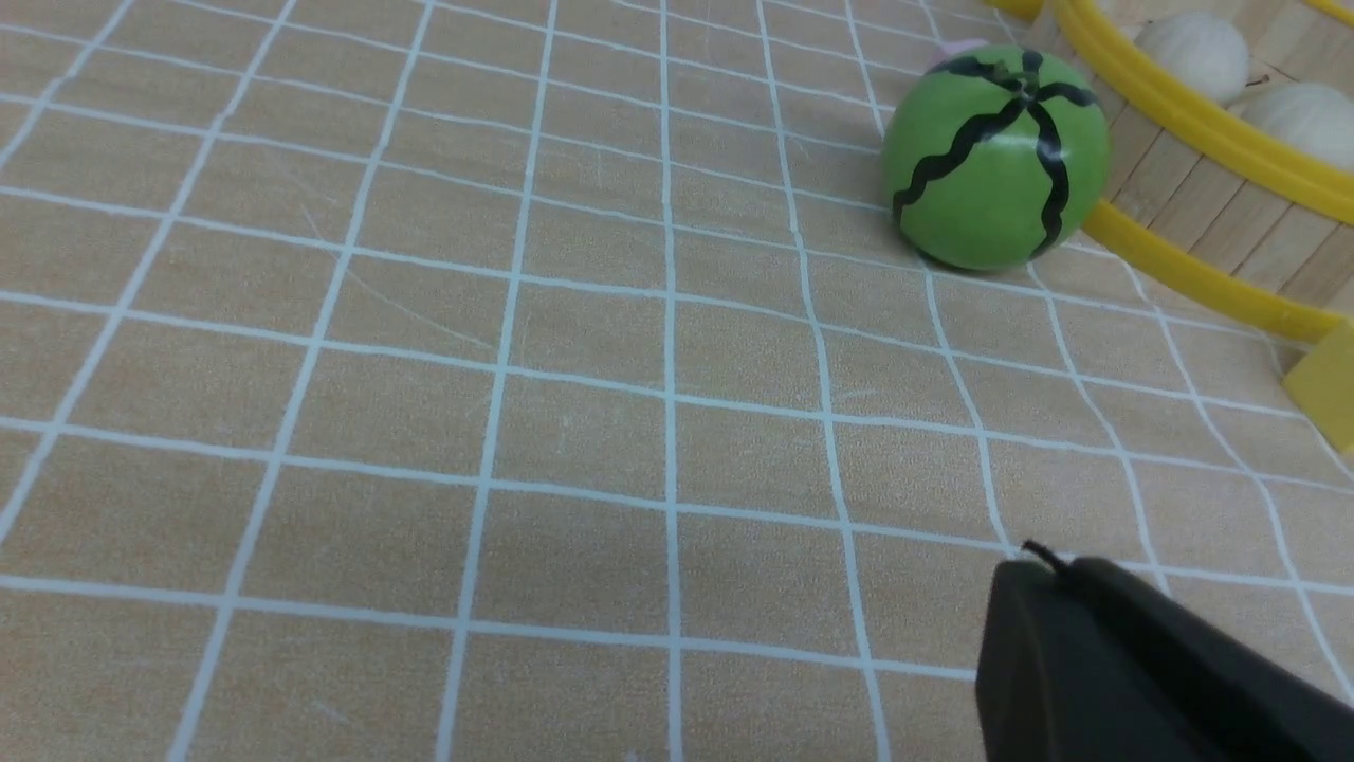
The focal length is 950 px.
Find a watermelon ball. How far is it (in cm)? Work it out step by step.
Location: (999, 130)
Edges: (971, 50), (1022, 263)
Size in the image = sqrt((1022 - 971)^2 + (263 - 50)^2) = 219 px
True size ≈ 7.3 cm
Distance = focal length * true size / size in the image = 950 * 7.3 / 219 = 31.7 cm
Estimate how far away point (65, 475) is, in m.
0.212
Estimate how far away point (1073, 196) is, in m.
0.314
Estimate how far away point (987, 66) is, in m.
0.313
